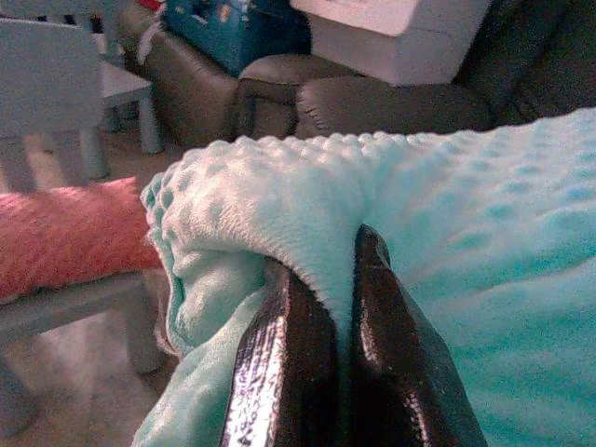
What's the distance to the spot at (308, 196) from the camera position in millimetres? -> The spot at (308, 196) sits about 85 mm away.
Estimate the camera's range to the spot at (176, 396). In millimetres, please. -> About 83 mm from the camera.
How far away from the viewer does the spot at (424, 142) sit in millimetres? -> About 184 mm from the camera.
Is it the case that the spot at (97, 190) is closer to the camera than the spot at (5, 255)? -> no
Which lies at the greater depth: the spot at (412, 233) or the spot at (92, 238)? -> Farther: the spot at (92, 238)
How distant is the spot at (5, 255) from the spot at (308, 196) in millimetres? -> About 736 mm, straight-line.
